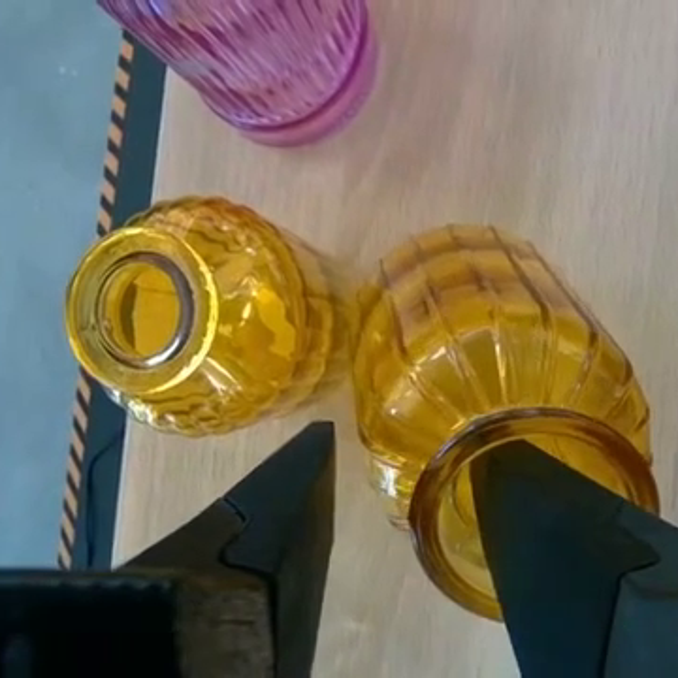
the amber vase located at (500, 432) target offset from the gripper tips (centimetres; count right and down and forward as positive) ... [1.3, -0.9, -0.9]
